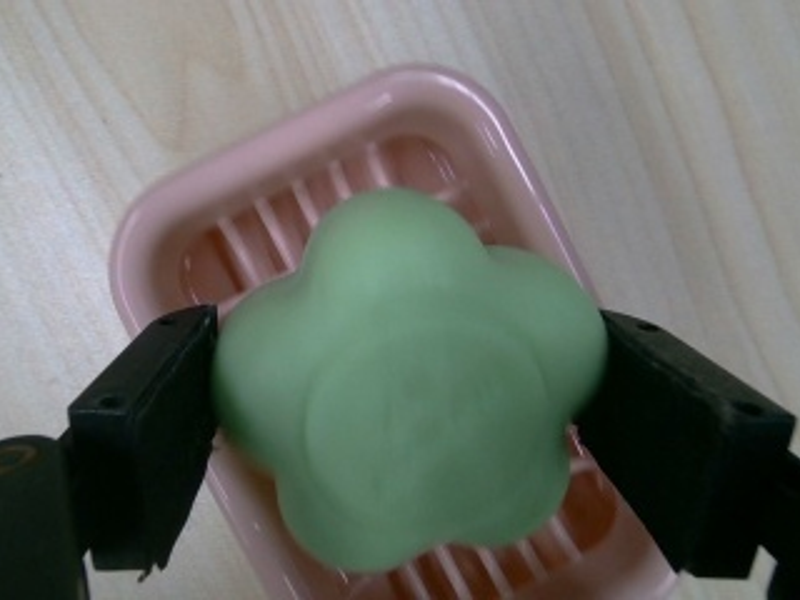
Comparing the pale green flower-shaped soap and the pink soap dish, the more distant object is the pink soap dish.
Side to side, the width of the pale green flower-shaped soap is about 0.051 m.
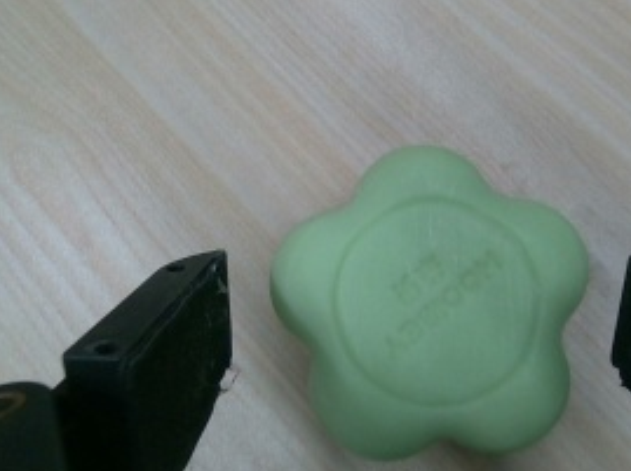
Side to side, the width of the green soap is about 0.061 m.
